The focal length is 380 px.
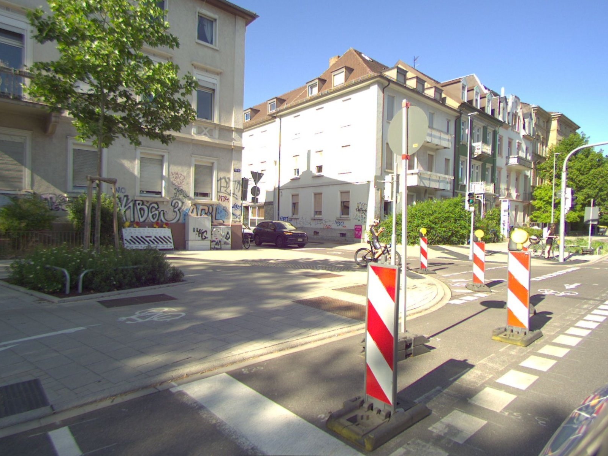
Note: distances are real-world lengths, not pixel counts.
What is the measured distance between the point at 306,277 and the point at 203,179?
10.0 m

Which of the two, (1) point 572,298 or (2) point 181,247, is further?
(2) point 181,247

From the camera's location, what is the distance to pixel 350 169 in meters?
29.1

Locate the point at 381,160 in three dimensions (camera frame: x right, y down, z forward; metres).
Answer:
(5.57, -4.69, 27.58)

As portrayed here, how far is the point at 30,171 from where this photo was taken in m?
12.9

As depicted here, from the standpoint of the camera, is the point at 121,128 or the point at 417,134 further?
the point at 121,128

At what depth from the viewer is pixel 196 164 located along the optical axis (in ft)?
58.1

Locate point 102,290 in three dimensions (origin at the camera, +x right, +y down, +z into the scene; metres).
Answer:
(-3.83, 1.15, 6.99)

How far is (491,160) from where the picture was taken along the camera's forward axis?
1635 inches

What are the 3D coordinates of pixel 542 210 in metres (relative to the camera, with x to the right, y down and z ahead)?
(28.10, -2.00, 46.27)

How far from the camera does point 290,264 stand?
12.8m

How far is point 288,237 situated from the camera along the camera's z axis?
2264 centimetres

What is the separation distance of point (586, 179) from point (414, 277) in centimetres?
4748

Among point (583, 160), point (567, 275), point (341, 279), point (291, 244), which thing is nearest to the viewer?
point (341, 279)

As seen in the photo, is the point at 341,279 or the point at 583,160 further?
the point at 583,160

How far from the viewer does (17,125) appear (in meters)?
12.6

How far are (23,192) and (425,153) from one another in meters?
28.1

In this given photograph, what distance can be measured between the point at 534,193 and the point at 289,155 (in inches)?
1405

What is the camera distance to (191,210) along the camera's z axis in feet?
57.0

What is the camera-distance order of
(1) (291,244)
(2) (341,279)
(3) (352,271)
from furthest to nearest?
(1) (291,244)
(3) (352,271)
(2) (341,279)

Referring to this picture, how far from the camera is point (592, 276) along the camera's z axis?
41.4 feet

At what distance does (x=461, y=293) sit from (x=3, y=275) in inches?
413

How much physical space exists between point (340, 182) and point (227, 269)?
20.4 meters
